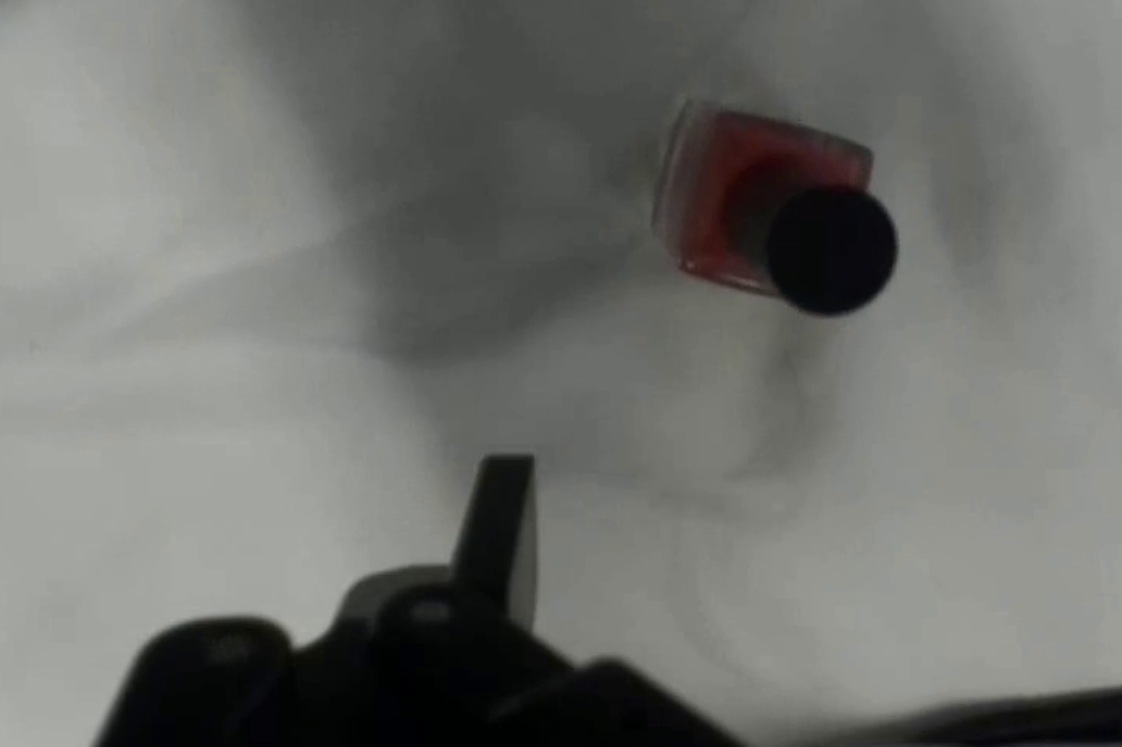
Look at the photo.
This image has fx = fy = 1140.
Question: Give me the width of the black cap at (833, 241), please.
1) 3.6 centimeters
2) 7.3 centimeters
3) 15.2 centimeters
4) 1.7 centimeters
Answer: 4) 1.7 centimeters

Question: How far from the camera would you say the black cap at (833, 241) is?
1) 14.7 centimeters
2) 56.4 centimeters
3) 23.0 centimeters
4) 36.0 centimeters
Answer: 1) 14.7 centimeters

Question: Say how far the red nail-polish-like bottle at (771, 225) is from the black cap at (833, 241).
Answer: 0.8 centimeters

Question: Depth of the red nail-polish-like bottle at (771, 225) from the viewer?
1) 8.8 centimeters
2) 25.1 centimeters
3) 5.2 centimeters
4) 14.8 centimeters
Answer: 4) 14.8 centimeters

